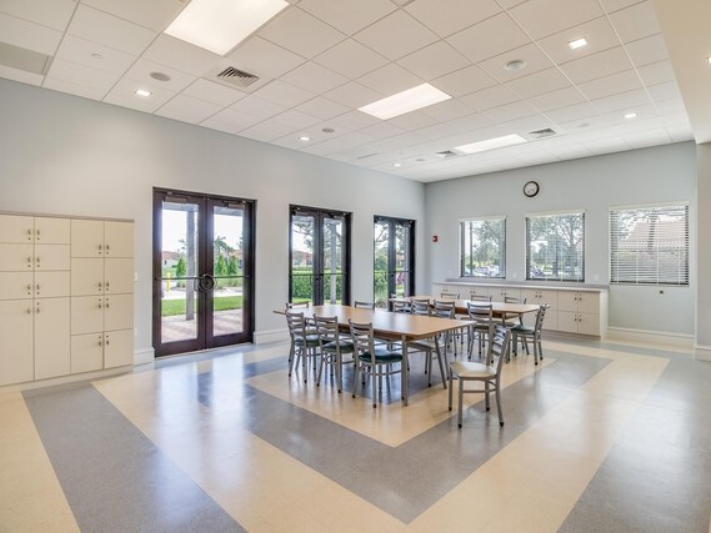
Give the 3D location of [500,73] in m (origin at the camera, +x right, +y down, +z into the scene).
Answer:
(1.56, -2.07, 4.25)

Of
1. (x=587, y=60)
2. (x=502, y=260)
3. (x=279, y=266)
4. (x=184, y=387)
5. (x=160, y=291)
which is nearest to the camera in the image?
(x=587, y=60)

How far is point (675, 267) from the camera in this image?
677 cm

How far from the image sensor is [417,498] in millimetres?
2459

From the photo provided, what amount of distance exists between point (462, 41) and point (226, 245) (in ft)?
15.5

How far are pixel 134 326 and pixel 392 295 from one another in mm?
5609

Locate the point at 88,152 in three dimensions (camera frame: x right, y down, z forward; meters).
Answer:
(-3.44, -1.47, 5.33)

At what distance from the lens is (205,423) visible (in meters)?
3.65

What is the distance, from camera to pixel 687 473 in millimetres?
2662

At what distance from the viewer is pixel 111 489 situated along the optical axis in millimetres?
2652

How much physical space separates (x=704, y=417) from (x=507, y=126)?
433 cm

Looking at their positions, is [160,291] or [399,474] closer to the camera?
[399,474]

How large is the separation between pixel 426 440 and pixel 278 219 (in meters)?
5.04

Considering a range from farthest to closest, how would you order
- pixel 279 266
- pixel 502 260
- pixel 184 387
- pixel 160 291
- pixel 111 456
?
pixel 502 260 > pixel 279 266 > pixel 160 291 > pixel 184 387 > pixel 111 456

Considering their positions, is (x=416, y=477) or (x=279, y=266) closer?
(x=416, y=477)

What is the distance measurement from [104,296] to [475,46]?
5.09 m

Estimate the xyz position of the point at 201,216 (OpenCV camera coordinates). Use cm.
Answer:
(-242, -79, 646)

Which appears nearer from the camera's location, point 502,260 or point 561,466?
point 561,466

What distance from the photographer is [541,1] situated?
307 centimetres

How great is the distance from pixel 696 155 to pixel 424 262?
5796mm

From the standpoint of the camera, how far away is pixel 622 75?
422 centimetres

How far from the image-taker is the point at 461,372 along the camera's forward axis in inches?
144

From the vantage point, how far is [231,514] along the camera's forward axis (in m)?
2.35
